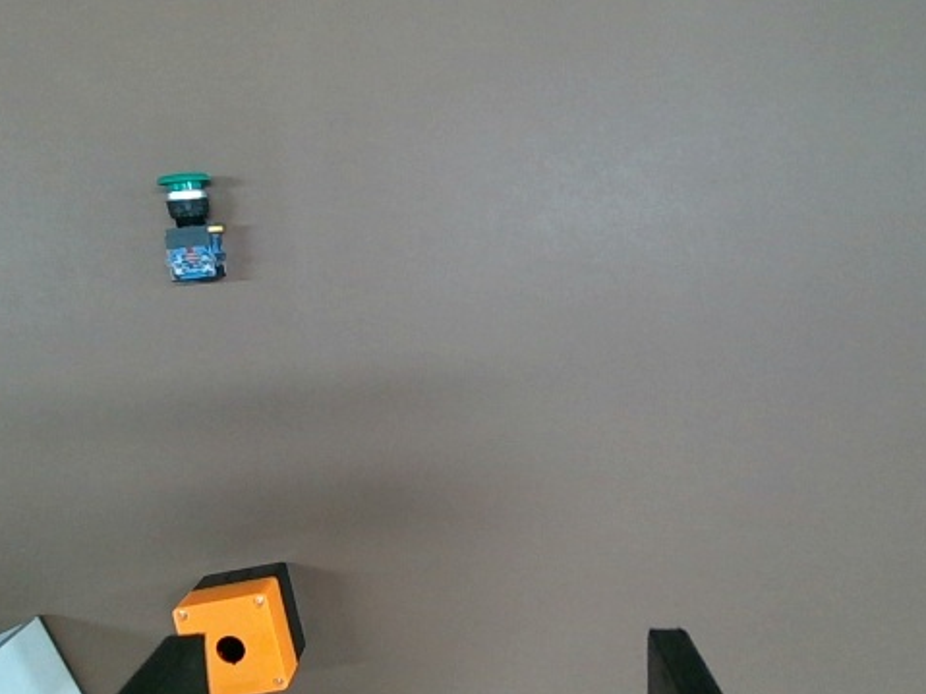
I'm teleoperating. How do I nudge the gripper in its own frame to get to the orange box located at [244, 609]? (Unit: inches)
Left: 6.3 in, then down: 6.4 in, then forward: 14.8 in.
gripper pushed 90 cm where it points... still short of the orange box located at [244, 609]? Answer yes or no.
No.
